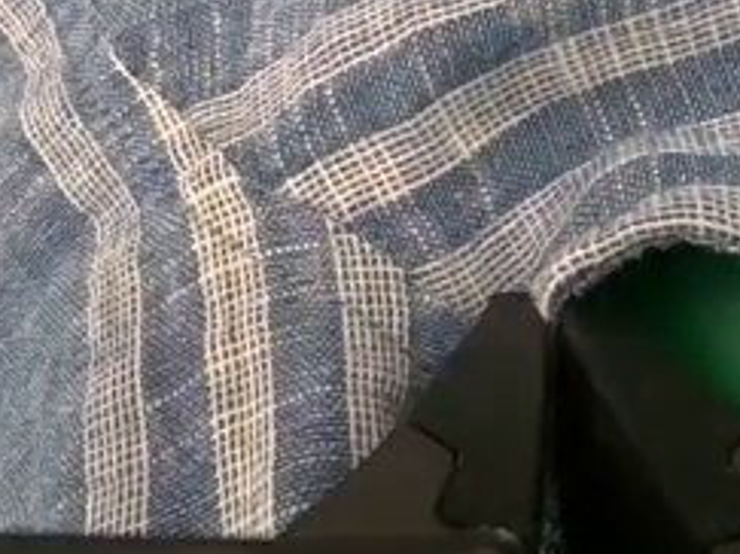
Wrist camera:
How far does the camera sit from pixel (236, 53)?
0.124 metres

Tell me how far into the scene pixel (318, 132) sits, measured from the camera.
0.115 metres

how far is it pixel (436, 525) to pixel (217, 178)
0.069 metres

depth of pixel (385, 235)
0.113 metres

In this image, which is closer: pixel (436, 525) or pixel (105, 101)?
Pixel (436, 525)

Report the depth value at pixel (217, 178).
0.121 metres

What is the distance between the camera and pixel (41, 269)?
0.133 metres

